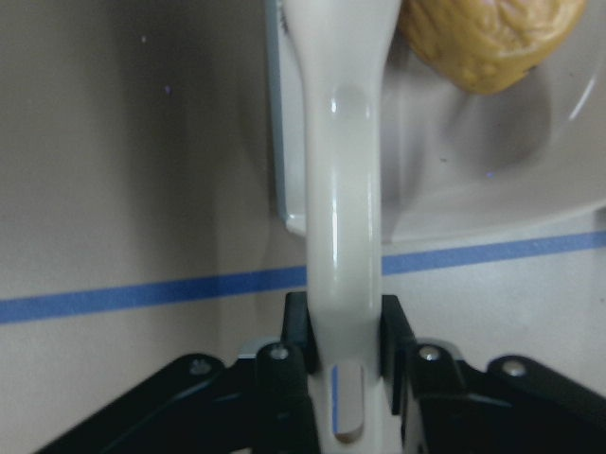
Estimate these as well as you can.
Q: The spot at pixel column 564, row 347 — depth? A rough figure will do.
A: 0.25 m
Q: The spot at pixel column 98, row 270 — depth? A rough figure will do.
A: 0.17 m
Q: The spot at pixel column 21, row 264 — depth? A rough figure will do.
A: 0.16 m
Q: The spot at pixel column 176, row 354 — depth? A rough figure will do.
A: 0.18 m
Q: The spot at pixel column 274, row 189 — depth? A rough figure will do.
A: 0.18 m
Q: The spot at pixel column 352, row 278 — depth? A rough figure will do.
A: 0.14 m
